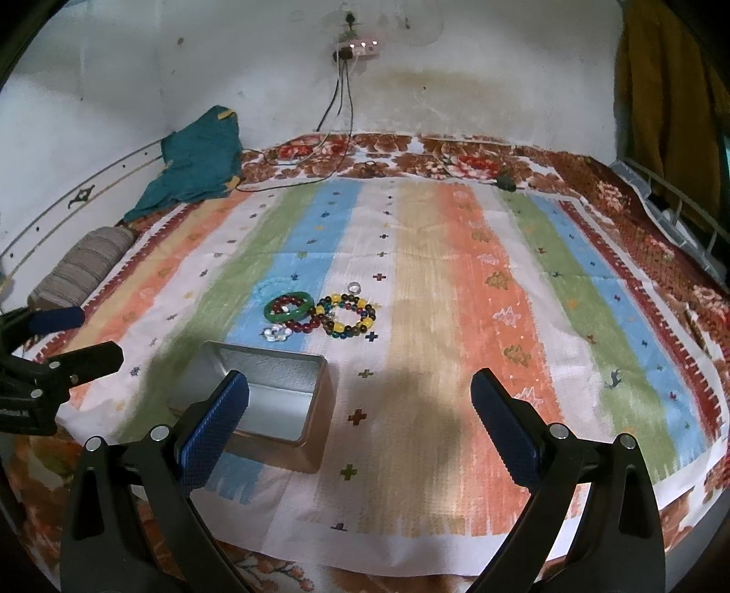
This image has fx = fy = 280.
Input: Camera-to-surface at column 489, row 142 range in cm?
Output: 88.7 cm.
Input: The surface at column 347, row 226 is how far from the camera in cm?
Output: 56.2 cm.
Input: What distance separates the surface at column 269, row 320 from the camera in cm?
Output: 37.7 cm.
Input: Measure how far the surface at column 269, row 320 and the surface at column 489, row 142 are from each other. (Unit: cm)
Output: 102.0 cm.
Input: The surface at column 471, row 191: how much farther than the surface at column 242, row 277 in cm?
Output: 23.7 cm.
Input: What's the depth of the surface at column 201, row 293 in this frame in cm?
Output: 42.7 cm.
